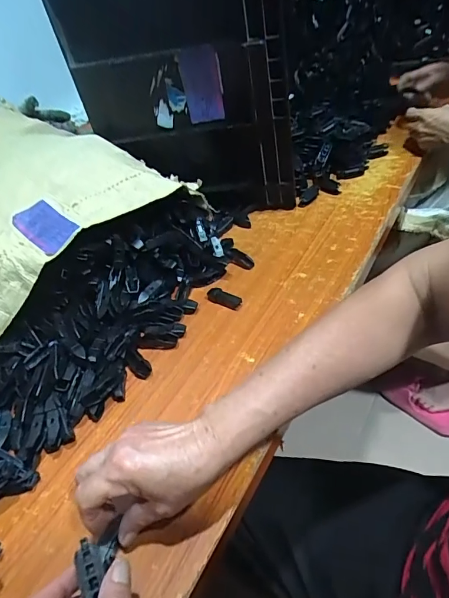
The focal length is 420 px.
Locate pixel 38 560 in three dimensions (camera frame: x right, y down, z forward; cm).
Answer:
(-16.4, 23.1, 37.1)

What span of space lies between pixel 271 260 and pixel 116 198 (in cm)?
23.5

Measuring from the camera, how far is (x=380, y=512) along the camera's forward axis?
0.458m

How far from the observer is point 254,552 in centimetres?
50.3

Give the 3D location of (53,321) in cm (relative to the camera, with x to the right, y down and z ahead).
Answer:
(-21.9, 2.9, 53.7)

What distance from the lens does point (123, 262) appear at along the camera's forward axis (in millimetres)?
574

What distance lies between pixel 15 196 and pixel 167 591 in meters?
0.494

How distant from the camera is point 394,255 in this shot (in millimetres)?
766

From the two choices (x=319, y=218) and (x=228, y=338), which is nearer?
(x=228, y=338)

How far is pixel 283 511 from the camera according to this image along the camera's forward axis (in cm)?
50.2

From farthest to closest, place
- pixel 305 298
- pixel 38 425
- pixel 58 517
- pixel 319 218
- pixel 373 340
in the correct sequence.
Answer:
pixel 319 218
pixel 305 298
pixel 38 425
pixel 58 517
pixel 373 340

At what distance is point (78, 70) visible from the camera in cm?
58.7

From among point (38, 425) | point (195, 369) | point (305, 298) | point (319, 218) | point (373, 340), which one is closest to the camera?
point (373, 340)

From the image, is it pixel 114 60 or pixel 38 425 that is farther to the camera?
pixel 114 60

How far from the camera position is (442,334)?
348 mm

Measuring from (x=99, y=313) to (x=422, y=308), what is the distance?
379 mm

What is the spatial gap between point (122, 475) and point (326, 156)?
63.2 centimetres

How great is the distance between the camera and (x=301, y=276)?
22.74 inches

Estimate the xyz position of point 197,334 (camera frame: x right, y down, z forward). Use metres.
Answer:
(-0.034, 0.045, 0.539)

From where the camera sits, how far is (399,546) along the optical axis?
42.4cm

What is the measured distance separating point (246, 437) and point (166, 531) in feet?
0.392

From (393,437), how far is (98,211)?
0.887 metres

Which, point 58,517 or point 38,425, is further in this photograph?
point 38,425
